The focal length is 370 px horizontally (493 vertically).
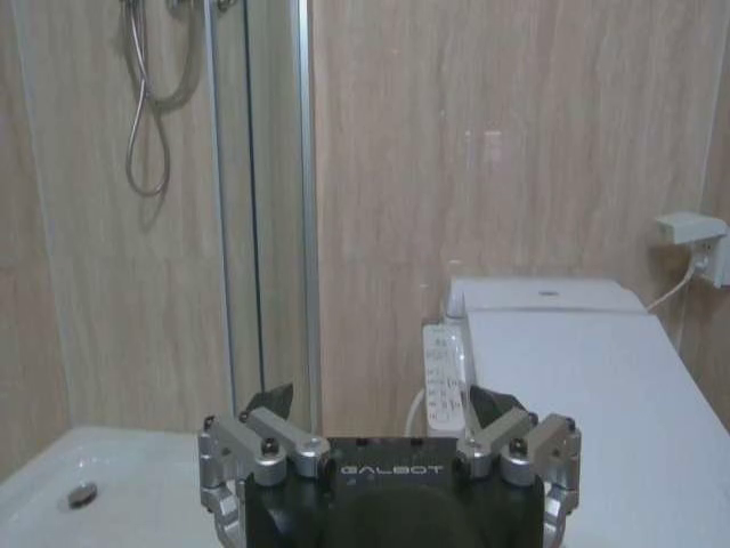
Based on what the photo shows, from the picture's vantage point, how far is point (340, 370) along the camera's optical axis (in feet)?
3.805

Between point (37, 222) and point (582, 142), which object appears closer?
point (582, 142)

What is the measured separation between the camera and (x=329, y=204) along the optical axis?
1.120 metres

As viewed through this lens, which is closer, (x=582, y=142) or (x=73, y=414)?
(x=582, y=142)

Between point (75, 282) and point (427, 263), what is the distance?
1.123 m

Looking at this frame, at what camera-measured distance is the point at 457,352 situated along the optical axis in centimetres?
81.0

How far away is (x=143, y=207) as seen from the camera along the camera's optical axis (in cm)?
113.7

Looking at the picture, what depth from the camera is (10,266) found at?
3.495 ft

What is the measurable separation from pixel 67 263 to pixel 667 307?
6.032ft

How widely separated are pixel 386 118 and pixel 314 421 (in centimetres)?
71.3

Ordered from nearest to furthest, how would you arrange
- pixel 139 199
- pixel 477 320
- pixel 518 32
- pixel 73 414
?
pixel 477 320, pixel 518 32, pixel 139 199, pixel 73 414

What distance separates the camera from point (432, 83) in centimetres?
105.2

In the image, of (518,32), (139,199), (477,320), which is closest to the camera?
(477,320)

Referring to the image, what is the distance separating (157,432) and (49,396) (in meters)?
0.341

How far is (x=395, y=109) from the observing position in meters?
1.071

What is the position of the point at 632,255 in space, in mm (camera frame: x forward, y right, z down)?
(1043, 752, -48)

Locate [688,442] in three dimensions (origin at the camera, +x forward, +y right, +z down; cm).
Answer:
(55.1, 48.2, 18.6)

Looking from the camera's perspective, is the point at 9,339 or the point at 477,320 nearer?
the point at 477,320

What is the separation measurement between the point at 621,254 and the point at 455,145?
1.728 ft

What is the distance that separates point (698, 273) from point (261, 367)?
1112mm

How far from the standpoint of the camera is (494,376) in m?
0.692

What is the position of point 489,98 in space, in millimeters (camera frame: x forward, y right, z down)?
(1040, 342, -379)

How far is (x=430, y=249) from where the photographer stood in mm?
1117
